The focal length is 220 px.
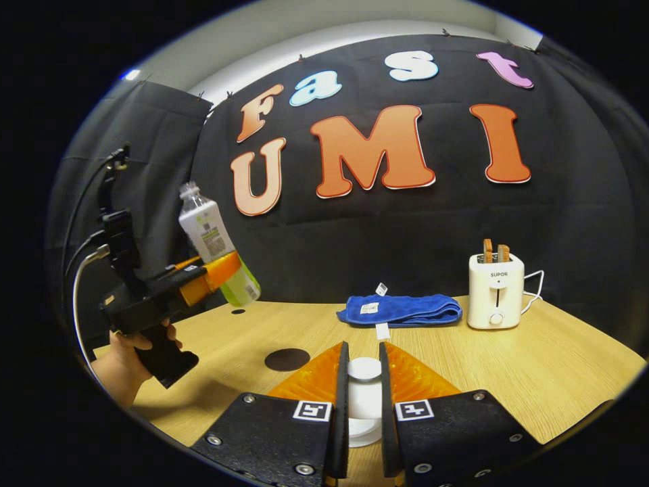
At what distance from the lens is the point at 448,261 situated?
501 mm

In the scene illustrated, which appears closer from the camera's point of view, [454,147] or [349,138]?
[454,147]

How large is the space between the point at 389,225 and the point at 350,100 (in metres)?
0.512

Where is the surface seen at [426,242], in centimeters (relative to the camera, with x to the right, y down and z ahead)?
(26.7, -0.4, 52.1)

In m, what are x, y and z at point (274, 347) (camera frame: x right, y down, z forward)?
(-0.113, 0.242, 0.397)

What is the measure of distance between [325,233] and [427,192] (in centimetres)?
32.2

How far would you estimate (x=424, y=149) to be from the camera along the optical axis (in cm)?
48.6

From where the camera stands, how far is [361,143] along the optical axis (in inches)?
22.18

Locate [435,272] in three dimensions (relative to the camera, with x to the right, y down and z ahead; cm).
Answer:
(29.6, 8.8, 52.2)

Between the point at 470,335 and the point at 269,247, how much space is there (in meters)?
0.665

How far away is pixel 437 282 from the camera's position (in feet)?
1.718

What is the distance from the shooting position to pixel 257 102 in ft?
2.648

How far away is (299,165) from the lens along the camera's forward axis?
663mm

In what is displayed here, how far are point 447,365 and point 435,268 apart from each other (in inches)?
13.31

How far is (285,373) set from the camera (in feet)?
0.955

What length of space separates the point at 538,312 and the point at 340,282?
0.557 metres

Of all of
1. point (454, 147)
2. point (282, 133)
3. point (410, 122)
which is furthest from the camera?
point (282, 133)

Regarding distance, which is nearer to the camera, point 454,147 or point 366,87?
point 454,147

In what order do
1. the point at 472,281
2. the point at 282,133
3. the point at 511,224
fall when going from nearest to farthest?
the point at 472,281 → the point at 511,224 → the point at 282,133

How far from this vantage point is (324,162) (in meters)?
0.622

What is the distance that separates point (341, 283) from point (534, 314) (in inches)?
21.38

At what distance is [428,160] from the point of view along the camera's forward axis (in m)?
0.486

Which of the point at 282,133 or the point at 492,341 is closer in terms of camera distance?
the point at 492,341
